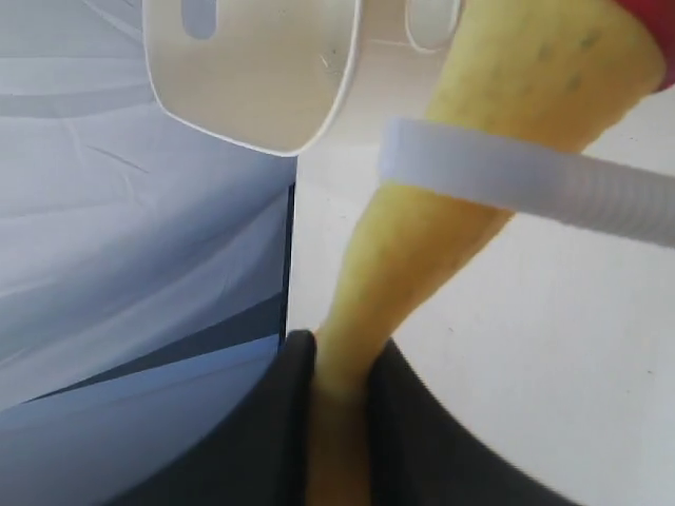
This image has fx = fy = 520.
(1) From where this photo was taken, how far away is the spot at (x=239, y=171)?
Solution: About 66.1 cm
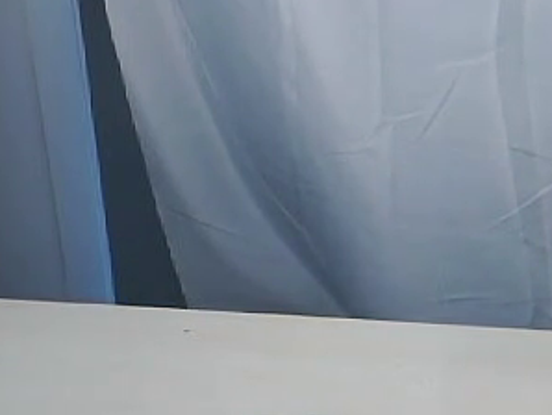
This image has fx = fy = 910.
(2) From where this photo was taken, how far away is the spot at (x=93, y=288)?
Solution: About 115.3 cm
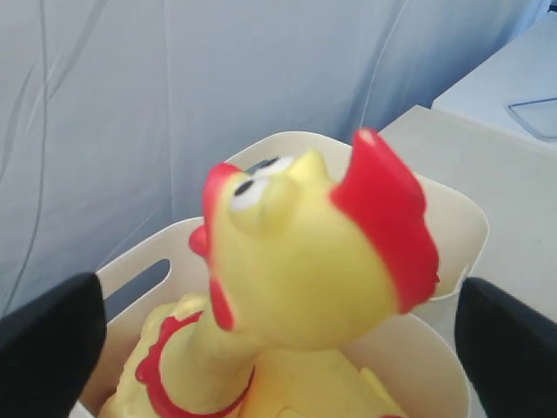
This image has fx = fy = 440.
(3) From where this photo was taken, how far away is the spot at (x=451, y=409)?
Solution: About 28.0 cm
